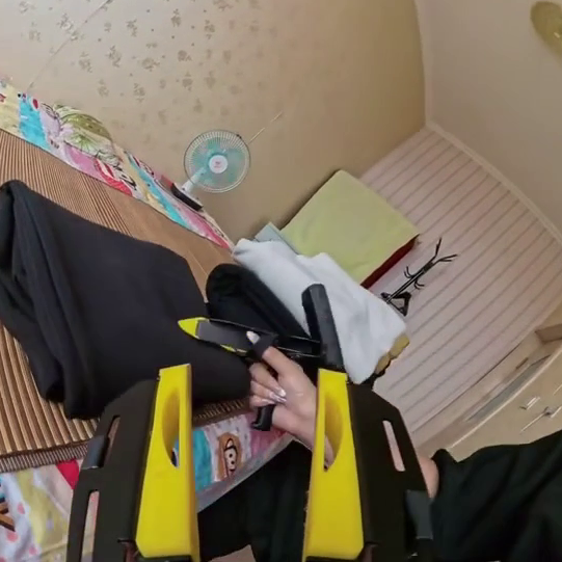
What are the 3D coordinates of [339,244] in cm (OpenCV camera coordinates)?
(54.2, -35.5, 280.5)

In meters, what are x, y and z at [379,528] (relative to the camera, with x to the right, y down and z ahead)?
(0.026, 0.057, 0.052)

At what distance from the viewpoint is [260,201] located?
102.13 inches

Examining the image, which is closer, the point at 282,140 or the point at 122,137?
the point at 122,137

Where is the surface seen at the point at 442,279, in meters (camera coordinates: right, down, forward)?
(1.593, -0.095, 2.754)

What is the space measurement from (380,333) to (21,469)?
28.36 inches

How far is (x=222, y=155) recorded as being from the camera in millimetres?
1749

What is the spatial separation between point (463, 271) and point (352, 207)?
1.26 meters

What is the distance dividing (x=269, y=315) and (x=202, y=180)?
1430 millimetres

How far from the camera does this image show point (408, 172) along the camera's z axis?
10.285 ft

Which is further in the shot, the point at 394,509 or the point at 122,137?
the point at 122,137

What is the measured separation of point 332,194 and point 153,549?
10.069 ft

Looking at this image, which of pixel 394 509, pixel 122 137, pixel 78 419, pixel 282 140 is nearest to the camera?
pixel 394 509

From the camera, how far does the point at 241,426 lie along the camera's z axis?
0.46 meters

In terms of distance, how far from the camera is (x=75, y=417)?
8.22 inches

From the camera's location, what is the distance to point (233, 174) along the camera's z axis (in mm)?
1836

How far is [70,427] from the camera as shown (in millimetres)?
202

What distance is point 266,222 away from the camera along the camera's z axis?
2820 millimetres

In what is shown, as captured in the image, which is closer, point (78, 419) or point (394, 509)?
point (394, 509)

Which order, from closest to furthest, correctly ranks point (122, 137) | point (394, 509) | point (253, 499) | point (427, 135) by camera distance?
point (394, 509) → point (253, 499) → point (122, 137) → point (427, 135)

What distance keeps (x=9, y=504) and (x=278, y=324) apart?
54.7 centimetres

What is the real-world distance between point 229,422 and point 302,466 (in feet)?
0.80

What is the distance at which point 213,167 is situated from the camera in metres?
1.77
